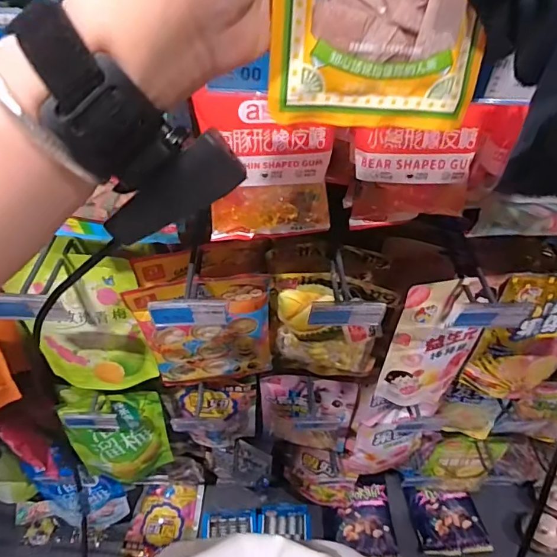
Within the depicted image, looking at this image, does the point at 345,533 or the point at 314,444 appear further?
the point at 345,533

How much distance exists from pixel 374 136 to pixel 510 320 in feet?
0.845

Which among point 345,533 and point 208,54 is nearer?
point 208,54

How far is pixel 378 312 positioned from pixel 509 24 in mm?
330

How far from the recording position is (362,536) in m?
1.183

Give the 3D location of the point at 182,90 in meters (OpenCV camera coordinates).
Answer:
(-0.041, -0.079, 0.189)

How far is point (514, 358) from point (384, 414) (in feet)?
0.822

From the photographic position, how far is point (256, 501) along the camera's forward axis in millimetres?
1205

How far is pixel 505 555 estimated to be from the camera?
127.5 centimetres

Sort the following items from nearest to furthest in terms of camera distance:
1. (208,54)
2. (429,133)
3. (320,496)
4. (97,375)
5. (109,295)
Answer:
(208,54) < (429,133) < (109,295) < (97,375) < (320,496)

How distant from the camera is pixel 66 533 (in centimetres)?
120.5

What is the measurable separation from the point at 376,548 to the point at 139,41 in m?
1.322

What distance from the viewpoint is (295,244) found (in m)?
0.647

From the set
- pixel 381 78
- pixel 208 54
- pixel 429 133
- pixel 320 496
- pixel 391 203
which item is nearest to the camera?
pixel 208 54

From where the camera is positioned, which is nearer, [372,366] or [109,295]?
[109,295]

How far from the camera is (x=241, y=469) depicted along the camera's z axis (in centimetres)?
111.1

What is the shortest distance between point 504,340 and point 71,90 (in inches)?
25.44

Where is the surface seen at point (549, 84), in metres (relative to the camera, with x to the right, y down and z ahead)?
(0.115, -0.083, 0.190)

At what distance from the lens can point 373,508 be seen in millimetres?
1241

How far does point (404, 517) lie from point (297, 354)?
32.04 inches

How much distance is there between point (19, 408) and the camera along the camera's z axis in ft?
2.786

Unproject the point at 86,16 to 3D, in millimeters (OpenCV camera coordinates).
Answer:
(-68, -93, 160)

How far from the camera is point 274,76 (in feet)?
0.670
